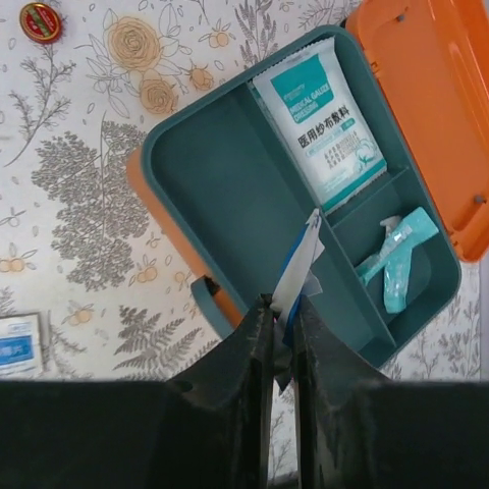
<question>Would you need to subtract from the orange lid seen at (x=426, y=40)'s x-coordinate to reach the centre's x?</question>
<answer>yes</answer>
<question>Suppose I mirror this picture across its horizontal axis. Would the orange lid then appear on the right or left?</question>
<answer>right</answer>
